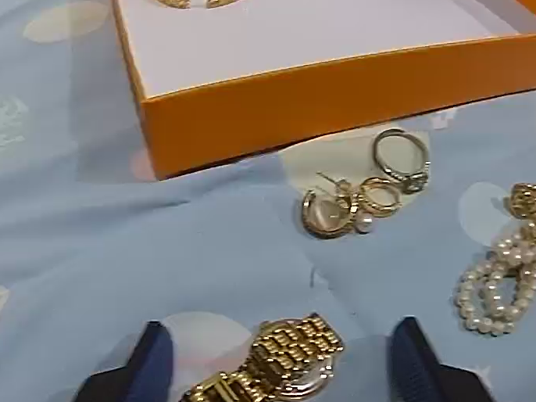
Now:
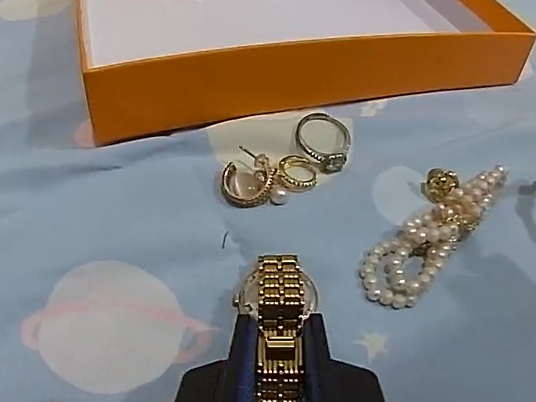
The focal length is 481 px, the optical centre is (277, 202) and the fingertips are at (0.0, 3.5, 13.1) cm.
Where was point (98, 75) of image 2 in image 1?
[160, 104]
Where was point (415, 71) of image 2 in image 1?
[480, 77]
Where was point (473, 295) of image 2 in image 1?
out of view
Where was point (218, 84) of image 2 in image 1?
[285, 106]
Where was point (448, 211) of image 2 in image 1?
out of view
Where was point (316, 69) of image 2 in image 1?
[384, 83]
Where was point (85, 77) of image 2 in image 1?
[143, 106]
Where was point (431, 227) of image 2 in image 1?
[524, 248]
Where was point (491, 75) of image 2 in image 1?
out of view
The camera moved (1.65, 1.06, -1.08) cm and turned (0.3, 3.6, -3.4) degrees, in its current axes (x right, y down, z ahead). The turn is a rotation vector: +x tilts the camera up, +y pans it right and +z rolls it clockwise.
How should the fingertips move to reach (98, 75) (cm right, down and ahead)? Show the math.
Same point in image 1: (160, 104)
Lens distortion: too large to triangulate
Estimated depth ~ 14.2 cm
Right of the camera ~ -5.7 cm
Down from the camera ~ -4.1 cm
From the fingertips = (right, down, depth) - fingertips = (-5.7, -4.1, 14.2) - (0.0, 3.5, 13.1) = (-5.7, -7.6, 1.1) cm
Would closing now pinch that exact spot? no
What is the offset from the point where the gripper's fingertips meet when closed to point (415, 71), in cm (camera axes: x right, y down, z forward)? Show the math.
Same point in image 1: (480, 77)
Lens distortion: too large to triangulate
Estimated depth ~ 19.3 cm
Right of the camera ~ 5.8 cm
Down from the camera ~ -5.6 cm
From the fingertips = (right, down, depth) - fingertips = (5.8, -5.6, 19.3) - (0.0, 3.5, 13.1) = (5.8, -9.1, 6.2) cm
Would closing now pinch that exact spot? no
